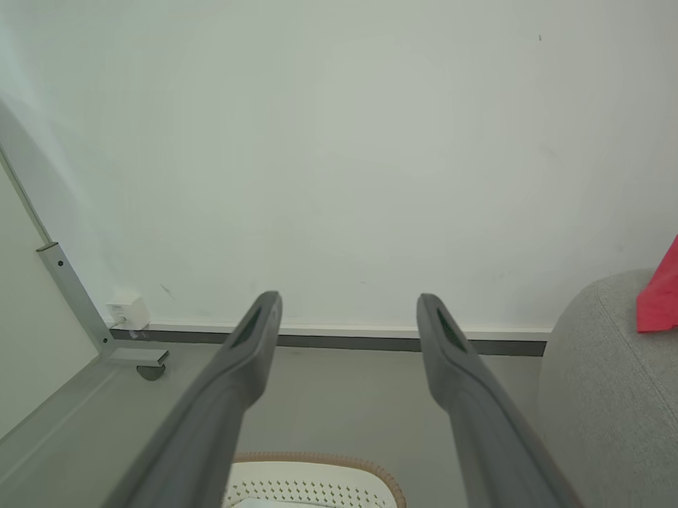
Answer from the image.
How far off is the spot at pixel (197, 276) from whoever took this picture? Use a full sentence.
The distance between the lens and the spot at pixel (197, 276) is 878mm.
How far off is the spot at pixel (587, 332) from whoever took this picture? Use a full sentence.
The distance between the lens and the spot at pixel (587, 332) is 345mm.
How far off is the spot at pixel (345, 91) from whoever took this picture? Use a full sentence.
The distance between the lens and the spot at pixel (345, 91) is 597mm.
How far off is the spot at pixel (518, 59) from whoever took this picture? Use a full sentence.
The distance between the lens and the spot at pixel (518, 59) is 506mm.
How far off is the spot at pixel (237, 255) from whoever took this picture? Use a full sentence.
The distance between the lens and the spot at pixel (237, 255) is 812mm.
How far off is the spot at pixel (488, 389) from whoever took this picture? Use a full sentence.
The distance between the lens and the spot at pixel (488, 389) is 70mm.
